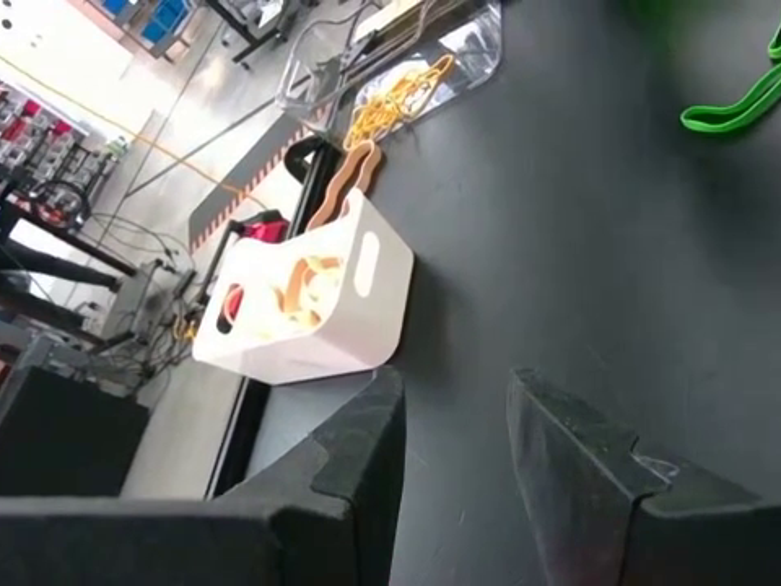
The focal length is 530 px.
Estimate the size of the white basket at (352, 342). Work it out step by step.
Physical span ≈ 16.0 cm
Edges: (283, 383), (337, 221)
Span in the image = √((337 - 283)² + (383 - 221)²) = 171 px
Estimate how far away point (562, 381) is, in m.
0.330
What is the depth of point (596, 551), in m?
0.064
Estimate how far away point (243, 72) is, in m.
4.550
